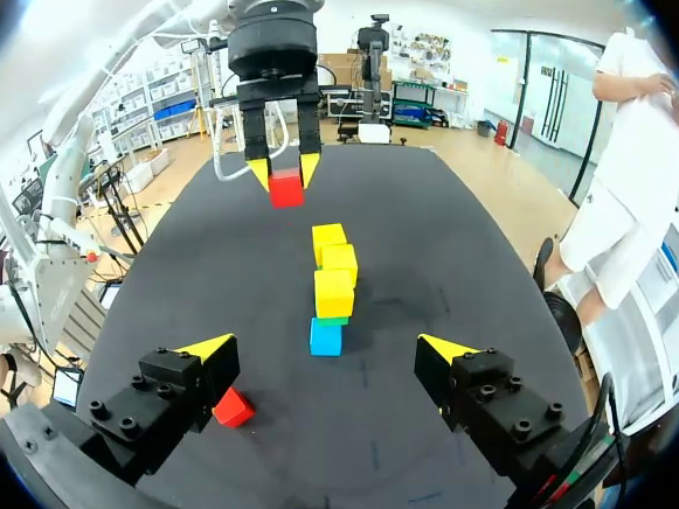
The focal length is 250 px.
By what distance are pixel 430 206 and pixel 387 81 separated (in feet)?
11.483

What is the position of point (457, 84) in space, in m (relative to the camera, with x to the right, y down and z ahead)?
(2.148, -3.060, 3.303)

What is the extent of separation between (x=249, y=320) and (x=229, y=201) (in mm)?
284

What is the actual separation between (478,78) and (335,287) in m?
5.173

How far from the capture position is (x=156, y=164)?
2.299 m

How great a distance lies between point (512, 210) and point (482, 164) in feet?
3.380

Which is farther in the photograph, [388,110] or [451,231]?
[388,110]

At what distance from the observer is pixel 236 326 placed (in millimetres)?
263

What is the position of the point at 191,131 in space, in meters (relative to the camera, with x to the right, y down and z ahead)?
(-2.594, -2.161, 3.368)

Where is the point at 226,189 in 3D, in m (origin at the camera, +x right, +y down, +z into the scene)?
(-0.247, -0.142, 0.488)

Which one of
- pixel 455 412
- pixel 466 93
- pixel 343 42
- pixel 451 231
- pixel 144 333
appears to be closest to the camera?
pixel 455 412

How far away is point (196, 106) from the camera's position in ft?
9.928

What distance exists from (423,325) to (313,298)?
0.135m

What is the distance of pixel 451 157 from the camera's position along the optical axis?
2628 mm

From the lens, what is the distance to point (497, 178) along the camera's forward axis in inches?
91.35

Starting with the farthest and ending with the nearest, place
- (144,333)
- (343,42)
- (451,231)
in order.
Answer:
(343,42) > (451,231) > (144,333)

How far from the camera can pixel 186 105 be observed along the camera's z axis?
9.674 feet

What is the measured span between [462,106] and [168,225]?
4.954 meters

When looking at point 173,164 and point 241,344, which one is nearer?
point 241,344

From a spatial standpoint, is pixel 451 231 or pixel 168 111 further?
pixel 168 111

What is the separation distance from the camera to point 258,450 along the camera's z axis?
165 millimetres

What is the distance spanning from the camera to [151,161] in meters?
2.202

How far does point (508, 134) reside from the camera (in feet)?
10.800
